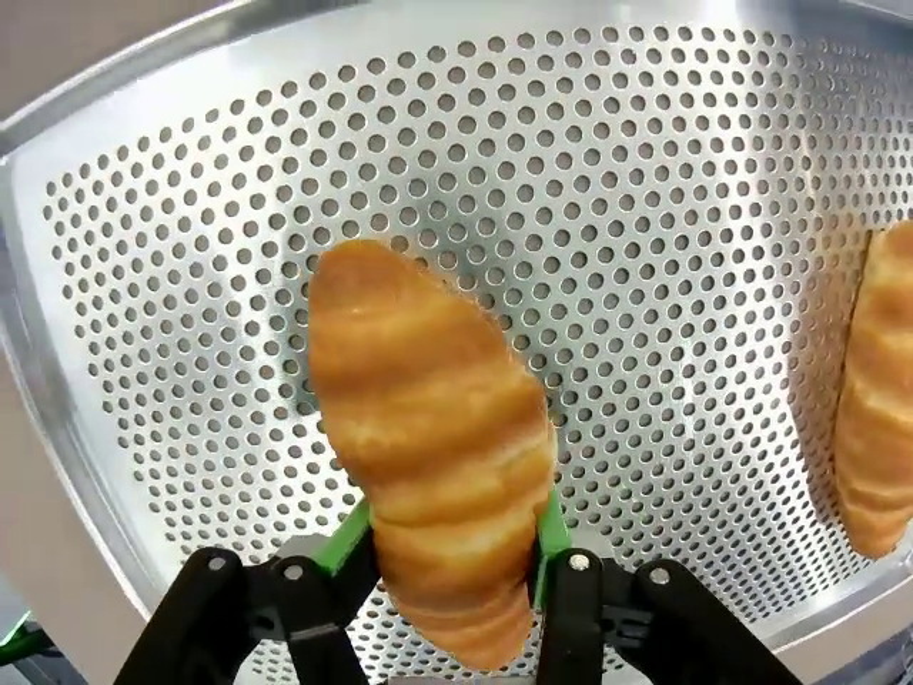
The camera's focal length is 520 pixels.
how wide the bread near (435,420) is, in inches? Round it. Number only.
2

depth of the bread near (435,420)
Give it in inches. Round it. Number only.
4

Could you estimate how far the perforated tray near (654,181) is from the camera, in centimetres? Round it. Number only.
14

